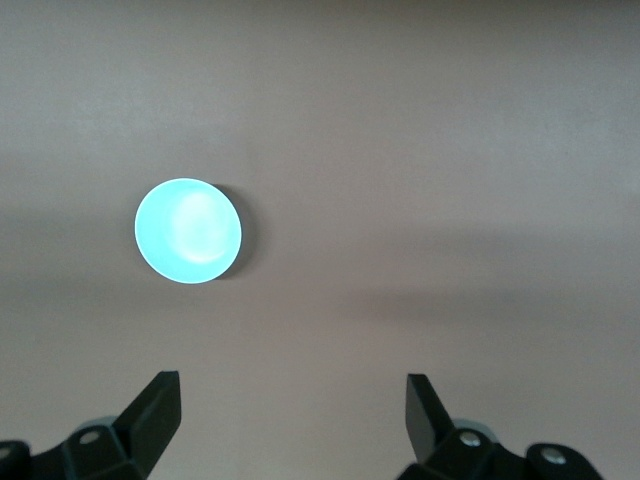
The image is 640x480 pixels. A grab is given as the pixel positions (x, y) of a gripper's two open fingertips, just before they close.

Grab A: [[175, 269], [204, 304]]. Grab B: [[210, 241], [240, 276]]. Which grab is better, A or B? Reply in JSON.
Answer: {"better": "B", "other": "finger_hits_object"}

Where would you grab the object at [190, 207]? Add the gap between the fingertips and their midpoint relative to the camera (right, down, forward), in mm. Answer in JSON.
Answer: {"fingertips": [[208, 251], [234, 270]], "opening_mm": 38, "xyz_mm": [-124, 24, 476]}

